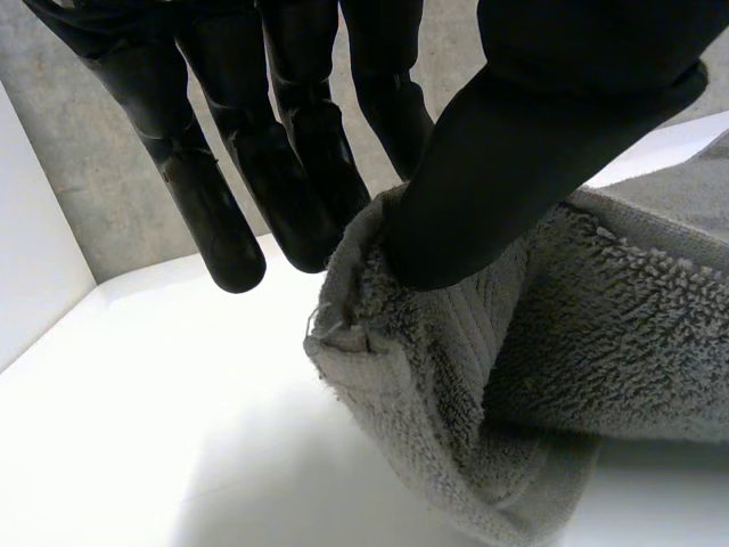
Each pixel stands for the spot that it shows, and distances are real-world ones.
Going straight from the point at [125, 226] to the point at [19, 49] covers 10.0 inches.
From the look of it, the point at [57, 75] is 23.3 inches from the camera.
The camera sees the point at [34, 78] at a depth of 23.2 inches.
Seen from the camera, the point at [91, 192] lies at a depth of 25.3 inches.
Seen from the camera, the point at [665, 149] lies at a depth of 26.7 inches.
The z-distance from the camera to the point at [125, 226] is 26.3 inches.
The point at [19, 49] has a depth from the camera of 22.7 inches.
